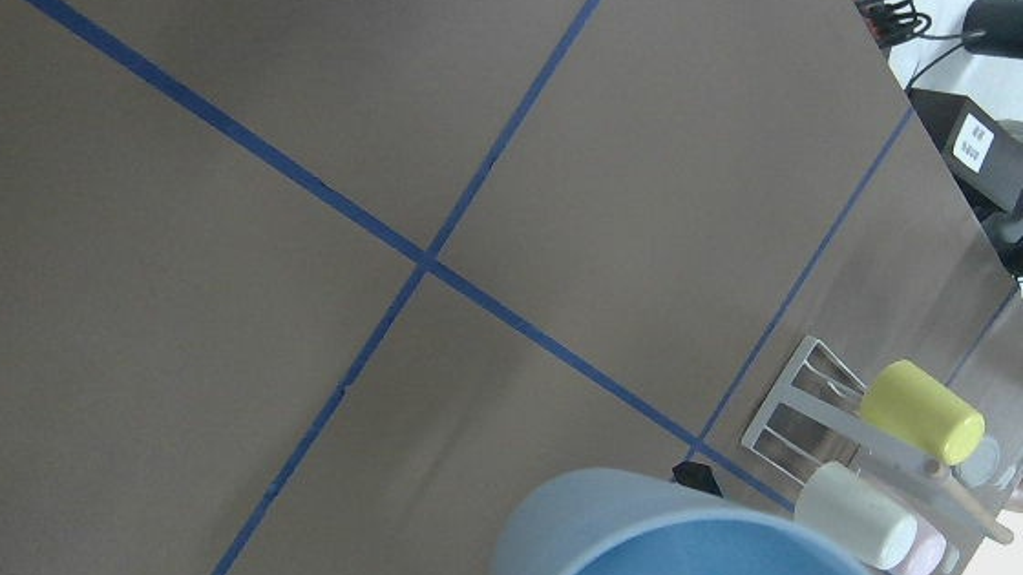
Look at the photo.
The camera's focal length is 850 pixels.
- What gripper opening do I need for the yellow IKEA cup at pixel column 906, row 404 (millimeters)?
= 65
- Depth reading at the yellow IKEA cup at pixel column 906, row 404 (millimeters)?
= 776
